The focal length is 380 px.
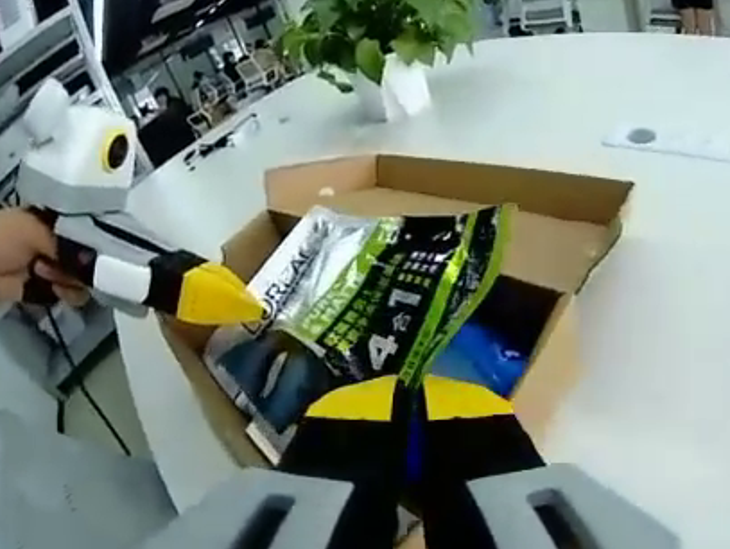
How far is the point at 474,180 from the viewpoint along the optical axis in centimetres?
34.7

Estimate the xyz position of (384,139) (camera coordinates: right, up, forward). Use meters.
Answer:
(0.032, 0.231, 0.618)

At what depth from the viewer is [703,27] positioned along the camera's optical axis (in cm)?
125.5

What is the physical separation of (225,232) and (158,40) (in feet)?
20.579

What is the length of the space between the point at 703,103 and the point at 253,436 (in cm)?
63.4

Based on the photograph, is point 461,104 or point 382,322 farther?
point 461,104

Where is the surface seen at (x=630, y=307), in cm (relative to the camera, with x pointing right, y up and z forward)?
(18.6, -3.1, 22.1)

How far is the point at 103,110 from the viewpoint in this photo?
174 millimetres

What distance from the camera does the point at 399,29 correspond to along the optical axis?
20.53 inches

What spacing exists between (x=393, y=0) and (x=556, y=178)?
1.420ft

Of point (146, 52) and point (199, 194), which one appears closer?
point (199, 194)

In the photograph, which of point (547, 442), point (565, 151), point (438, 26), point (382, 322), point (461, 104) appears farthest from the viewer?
point (461, 104)

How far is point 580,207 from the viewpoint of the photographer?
0.905 ft

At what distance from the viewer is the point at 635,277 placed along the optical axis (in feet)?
0.769

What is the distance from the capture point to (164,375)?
0.379 meters

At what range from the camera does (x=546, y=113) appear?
467mm

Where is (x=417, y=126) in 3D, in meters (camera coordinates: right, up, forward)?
(0.087, 0.253, 0.607)

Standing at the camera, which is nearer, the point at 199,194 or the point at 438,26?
the point at 438,26

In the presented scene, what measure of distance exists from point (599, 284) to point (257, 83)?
5819 mm

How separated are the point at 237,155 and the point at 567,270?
94.5 cm

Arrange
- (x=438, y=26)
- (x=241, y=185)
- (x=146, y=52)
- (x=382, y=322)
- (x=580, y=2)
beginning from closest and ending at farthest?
(x=382, y=322) → (x=438, y=26) → (x=241, y=185) → (x=580, y=2) → (x=146, y=52)

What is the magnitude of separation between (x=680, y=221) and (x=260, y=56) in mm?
5960

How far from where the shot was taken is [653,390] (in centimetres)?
17.4
